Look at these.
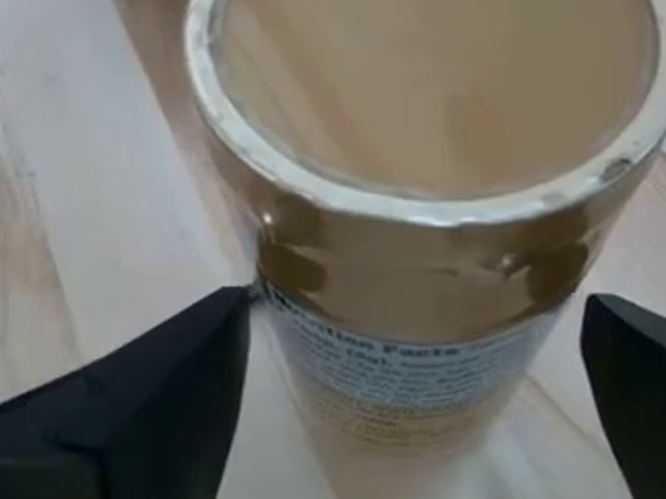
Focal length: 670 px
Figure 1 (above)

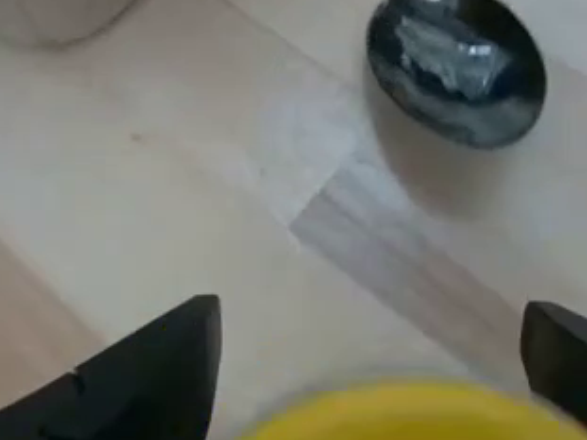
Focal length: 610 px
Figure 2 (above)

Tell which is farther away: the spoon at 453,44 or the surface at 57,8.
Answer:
The surface at 57,8.
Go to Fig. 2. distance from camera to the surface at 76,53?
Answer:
7.2 inches.
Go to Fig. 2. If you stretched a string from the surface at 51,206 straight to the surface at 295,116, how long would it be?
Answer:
2.8 inches.
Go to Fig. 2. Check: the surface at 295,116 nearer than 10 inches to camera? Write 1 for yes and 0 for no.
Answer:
1
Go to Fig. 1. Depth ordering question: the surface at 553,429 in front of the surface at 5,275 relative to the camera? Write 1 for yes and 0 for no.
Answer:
1
